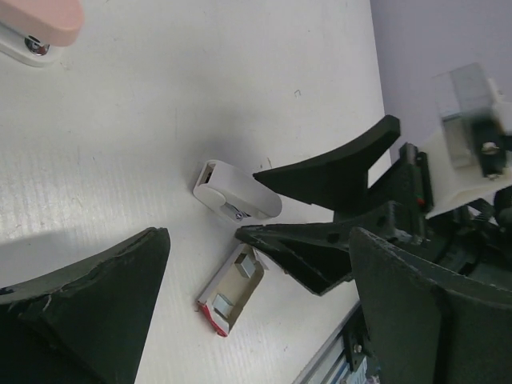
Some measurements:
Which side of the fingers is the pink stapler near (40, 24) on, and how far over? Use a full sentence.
The sideways correction needed to align the end effector with the pink stapler near (40, 24) is 3.8 inches to the left.
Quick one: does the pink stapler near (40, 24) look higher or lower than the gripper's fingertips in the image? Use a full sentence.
In the image, the pink stapler near (40, 24) appears higher than the gripper's fingertips.
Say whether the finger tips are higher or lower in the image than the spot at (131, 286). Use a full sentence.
In the image, the finger tips appear higher than the spot at (131, 286).
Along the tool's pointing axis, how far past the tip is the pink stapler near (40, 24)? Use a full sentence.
Projected onto the approach axis, the distance from the fingertips to the pink stapler near (40, 24) comes to 2.4 inches.
